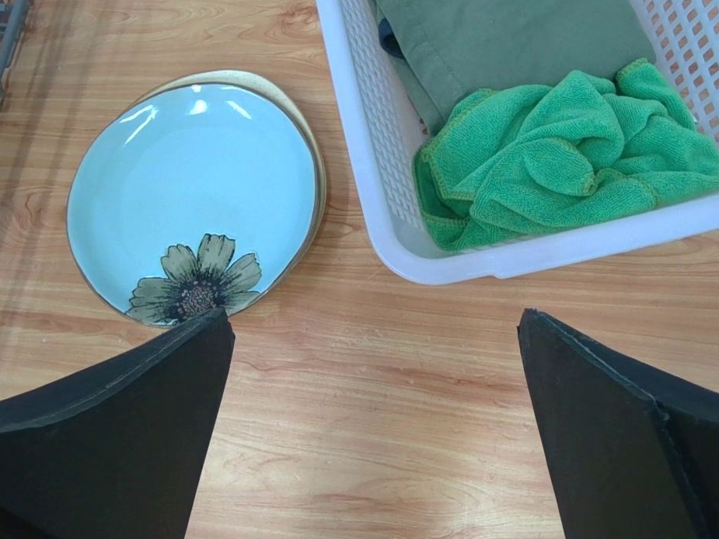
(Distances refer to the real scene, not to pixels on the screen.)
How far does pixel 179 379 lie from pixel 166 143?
1.137 feet

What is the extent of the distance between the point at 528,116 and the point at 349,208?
150 mm

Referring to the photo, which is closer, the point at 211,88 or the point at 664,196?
the point at 664,196

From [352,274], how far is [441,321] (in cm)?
7.6

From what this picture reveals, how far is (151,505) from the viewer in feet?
0.33

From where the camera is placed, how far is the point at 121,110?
45.4 cm

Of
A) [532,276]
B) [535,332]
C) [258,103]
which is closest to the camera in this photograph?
[535,332]

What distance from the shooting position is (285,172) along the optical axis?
38.5 cm

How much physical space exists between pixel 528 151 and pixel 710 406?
0.24 meters

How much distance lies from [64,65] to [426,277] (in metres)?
0.42

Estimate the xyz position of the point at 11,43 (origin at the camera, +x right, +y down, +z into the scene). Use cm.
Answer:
(-31.9, -20.8, 46.3)

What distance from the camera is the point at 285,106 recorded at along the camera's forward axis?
39.3cm

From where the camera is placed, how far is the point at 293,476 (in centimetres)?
36.7

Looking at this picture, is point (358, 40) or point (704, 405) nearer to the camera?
point (704, 405)

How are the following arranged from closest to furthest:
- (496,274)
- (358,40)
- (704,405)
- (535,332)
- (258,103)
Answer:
1. (704,405)
2. (535,332)
3. (496,274)
4. (358,40)
5. (258,103)

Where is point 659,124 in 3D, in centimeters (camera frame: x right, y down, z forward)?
(18.0, -8.7, 29.1)

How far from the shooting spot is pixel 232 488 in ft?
1.22

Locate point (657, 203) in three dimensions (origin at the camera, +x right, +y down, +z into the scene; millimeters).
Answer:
(166, -37, 271)

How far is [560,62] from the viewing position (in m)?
0.34

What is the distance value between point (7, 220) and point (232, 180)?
8.66 inches

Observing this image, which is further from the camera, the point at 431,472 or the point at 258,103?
the point at 258,103

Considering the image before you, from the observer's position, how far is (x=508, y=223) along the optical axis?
0.31 meters

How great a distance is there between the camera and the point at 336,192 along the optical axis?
0.40m
